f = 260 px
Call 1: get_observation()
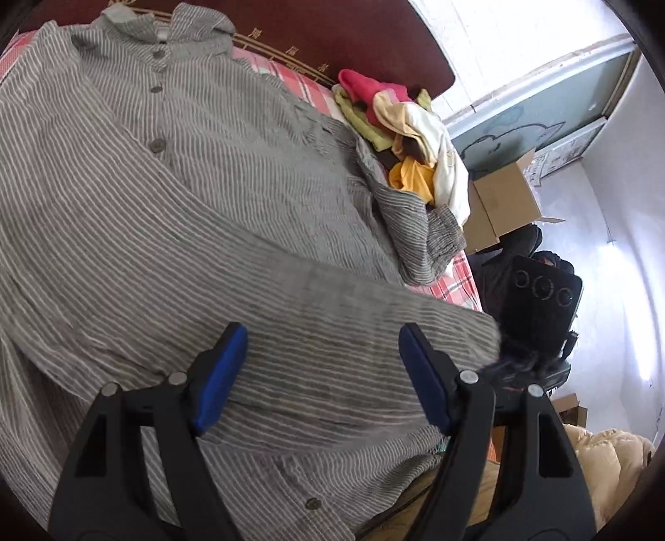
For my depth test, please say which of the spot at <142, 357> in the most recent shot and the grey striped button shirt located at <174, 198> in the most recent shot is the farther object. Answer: grey striped button shirt located at <174, 198> in the most recent shot
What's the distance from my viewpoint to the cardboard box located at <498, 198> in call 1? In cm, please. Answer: 104
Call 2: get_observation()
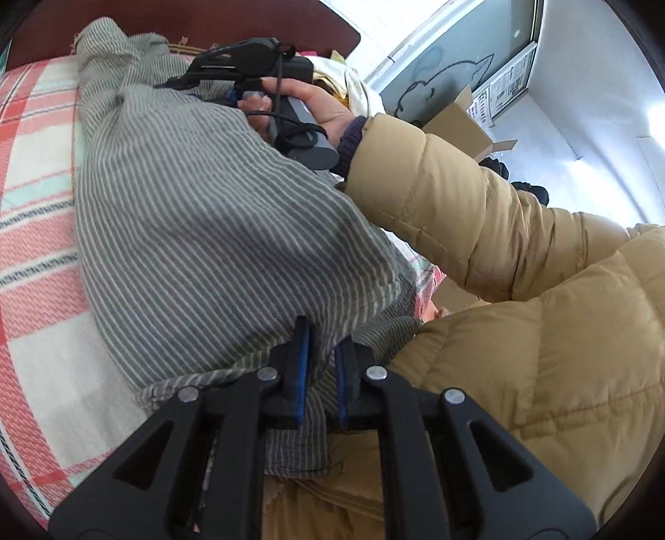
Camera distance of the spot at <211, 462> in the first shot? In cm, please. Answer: 9
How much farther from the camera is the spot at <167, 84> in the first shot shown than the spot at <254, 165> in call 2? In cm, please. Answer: 3
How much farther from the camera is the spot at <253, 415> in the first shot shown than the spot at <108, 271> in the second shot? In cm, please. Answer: 3
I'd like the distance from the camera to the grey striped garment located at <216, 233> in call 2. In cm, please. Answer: 10
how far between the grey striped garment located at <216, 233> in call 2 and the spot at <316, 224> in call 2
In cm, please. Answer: 4
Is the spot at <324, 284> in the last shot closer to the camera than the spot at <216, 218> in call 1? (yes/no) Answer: yes
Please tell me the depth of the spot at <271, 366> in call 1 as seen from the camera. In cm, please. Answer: 12
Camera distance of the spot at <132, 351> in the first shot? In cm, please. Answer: 9
